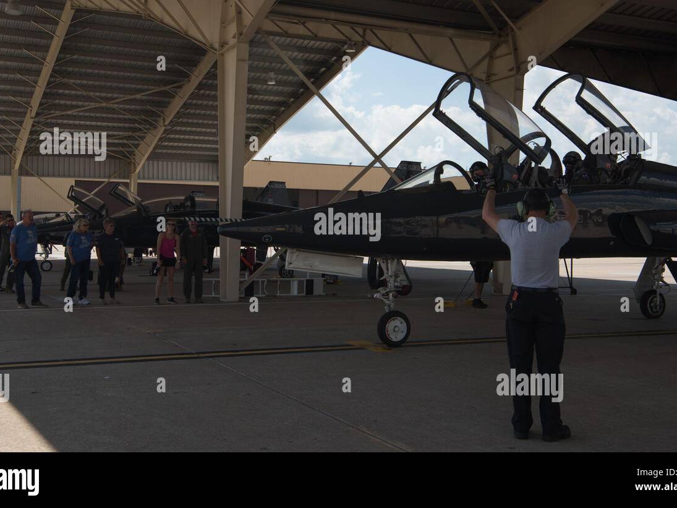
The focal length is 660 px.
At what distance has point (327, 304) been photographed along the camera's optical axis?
13082 mm

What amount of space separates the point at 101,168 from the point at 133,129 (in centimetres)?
716

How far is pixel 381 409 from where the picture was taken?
16.4 feet

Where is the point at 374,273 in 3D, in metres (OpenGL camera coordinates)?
(0.54, -0.30, -9.96)

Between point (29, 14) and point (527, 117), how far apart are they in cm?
1705

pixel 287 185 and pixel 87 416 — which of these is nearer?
pixel 87 416

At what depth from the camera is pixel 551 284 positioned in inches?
174

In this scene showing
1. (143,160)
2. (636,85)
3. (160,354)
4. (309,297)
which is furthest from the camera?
(143,160)

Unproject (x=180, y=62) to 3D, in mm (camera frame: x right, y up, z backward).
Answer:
(-5721, 6957, -24205)

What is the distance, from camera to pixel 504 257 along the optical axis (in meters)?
8.26

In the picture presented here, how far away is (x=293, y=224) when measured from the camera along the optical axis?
7.45m

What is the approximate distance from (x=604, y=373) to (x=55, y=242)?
20925 mm

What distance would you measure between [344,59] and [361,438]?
763 inches

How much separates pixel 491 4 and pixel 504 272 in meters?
6.15

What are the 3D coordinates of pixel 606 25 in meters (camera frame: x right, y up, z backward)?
(6.67, 5.67, -16.44)

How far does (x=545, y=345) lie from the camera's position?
4369 mm

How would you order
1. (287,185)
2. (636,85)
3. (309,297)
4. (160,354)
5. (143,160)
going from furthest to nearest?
(287,185), (143,160), (636,85), (309,297), (160,354)

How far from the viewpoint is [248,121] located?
30.6 metres

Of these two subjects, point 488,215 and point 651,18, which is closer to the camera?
point 488,215

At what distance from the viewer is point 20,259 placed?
1125 cm

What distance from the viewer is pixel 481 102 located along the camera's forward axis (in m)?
8.05

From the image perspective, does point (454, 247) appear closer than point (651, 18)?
Yes
